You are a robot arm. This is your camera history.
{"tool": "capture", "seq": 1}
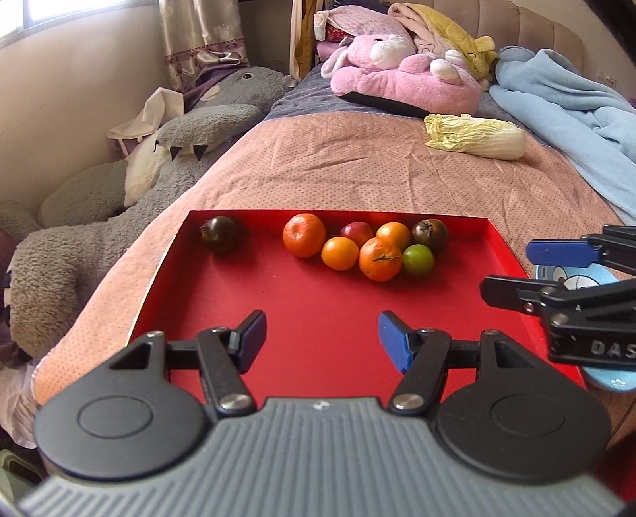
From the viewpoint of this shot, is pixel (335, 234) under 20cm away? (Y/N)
N

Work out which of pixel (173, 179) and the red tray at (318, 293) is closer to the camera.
red tray at (318, 293)

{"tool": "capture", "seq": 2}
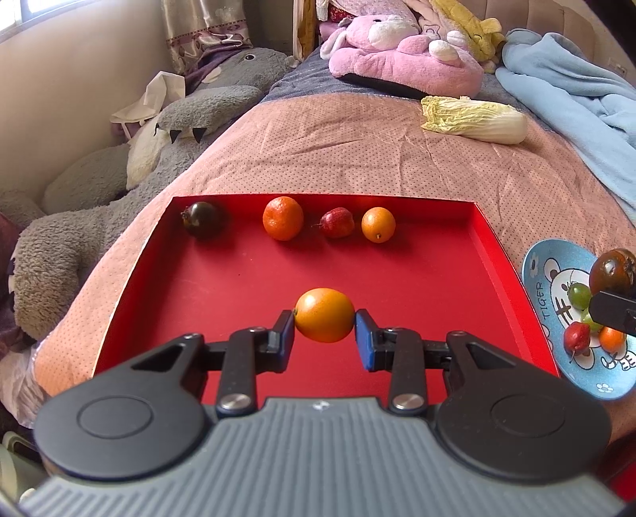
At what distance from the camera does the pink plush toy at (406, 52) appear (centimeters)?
52.9

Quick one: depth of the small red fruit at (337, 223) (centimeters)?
27.8

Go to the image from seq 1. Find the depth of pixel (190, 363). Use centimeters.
8.8

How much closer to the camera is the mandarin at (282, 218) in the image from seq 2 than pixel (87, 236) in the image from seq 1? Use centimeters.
29.7

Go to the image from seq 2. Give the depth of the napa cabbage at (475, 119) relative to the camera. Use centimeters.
44.0

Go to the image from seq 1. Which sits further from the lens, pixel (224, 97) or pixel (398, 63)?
pixel (224, 97)

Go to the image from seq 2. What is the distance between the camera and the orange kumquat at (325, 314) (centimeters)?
14.2

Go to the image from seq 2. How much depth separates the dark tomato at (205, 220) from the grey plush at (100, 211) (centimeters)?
36.4

